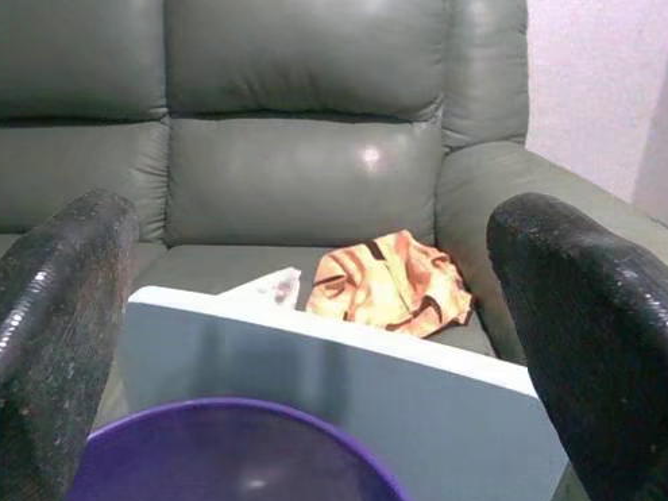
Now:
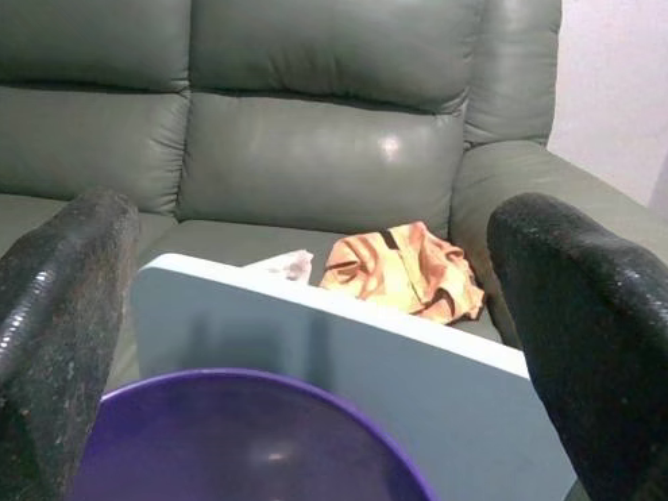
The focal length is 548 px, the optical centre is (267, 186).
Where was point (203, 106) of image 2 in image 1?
[183, 131]
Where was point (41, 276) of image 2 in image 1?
on the gripper
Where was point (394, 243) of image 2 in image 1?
[380, 254]
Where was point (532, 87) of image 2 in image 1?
[505, 88]
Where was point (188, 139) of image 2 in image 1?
[170, 165]
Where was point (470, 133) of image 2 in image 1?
[448, 137]
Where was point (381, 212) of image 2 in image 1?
[365, 223]
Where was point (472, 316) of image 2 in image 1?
[461, 321]
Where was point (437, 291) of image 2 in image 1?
[424, 298]
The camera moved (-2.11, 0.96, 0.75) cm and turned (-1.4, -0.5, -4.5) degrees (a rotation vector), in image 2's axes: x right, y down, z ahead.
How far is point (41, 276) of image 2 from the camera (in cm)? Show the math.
Match in image 1: it moves with the camera, so can't triangulate
Depth by eye ≈ 6.8 cm
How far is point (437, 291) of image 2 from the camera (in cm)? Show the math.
Match in image 1: (424, 298)
Lens distortion: small
Corrected for the turn = (424, 298) rotated by (1.4, 0.5, 4.5) degrees = (420, 296)
Shift in x = 420 - 437 = -17 px
Pixels from centre = 420 - 267 = 153 px
Depth = (focal length * move right - pixels from centre * move ahead) / shift = (548 * (-2.11) - 153 * 0.75) / (-17) = (-1156.28 - 114.75) / (-17) = -1271.03 / (-17) = 74.8 cm
